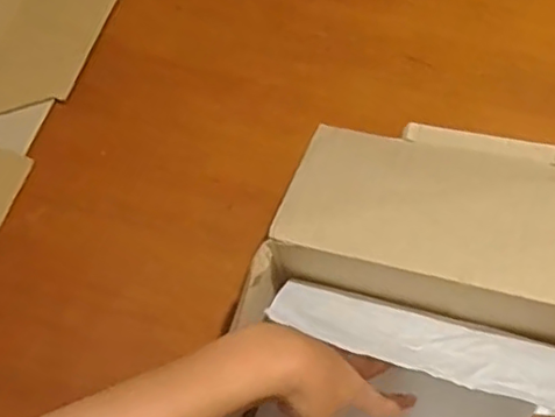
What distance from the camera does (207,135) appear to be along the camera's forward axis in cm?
66.7

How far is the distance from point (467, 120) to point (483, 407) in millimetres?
267

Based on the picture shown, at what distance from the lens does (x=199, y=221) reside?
24.97 inches

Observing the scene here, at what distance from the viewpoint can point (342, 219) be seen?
1.656 ft

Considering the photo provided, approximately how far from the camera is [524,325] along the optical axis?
512 millimetres

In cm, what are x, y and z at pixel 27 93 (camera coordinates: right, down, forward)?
(-22.4, -10.3, 68.3)

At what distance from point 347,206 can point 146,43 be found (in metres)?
0.304

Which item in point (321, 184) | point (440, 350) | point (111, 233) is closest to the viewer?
point (440, 350)

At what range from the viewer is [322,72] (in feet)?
2.261

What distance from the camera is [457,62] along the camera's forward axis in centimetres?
68.7

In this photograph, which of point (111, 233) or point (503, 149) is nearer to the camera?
point (503, 149)

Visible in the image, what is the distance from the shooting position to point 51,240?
24.75 inches

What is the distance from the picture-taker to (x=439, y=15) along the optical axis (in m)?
0.707

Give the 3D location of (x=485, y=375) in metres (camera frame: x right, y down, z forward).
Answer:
(0.139, 0.111, 0.455)

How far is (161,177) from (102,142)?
0.210 feet

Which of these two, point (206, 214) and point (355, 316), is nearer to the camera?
point (355, 316)

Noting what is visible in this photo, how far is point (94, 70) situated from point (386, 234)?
0.352 metres

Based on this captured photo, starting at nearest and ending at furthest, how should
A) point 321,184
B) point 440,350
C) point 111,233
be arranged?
point 440,350 → point 321,184 → point 111,233

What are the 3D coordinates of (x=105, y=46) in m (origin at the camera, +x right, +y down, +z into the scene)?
(-0.161, -0.154, 0.710)

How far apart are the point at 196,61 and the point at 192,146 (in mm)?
89

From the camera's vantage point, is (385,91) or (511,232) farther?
(385,91)

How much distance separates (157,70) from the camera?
0.694 metres

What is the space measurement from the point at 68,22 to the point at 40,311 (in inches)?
11.18
